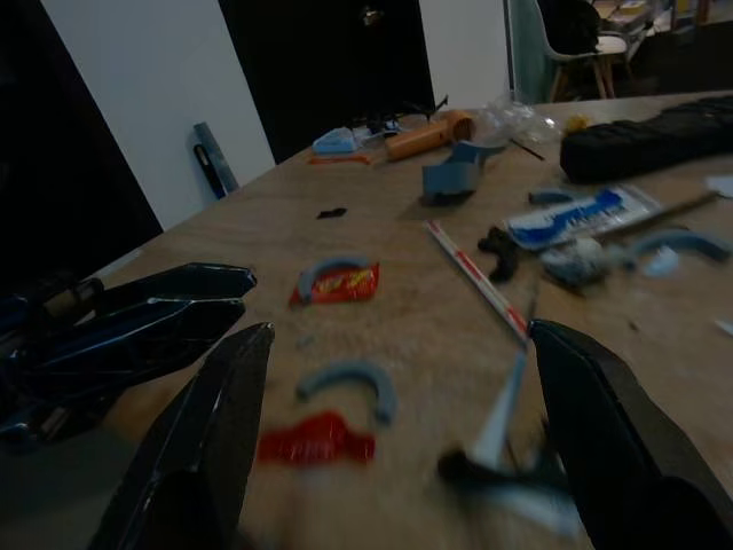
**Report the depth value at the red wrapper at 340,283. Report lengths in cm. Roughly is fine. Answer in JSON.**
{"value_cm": 36}

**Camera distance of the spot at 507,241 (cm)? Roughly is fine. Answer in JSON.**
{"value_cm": 35}

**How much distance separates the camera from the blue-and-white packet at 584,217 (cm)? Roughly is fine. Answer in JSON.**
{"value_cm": 36}

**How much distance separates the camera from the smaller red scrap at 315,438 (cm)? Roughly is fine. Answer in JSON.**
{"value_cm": 24}

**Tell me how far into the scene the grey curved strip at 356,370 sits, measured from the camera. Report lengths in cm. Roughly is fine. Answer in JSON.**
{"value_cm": 27}

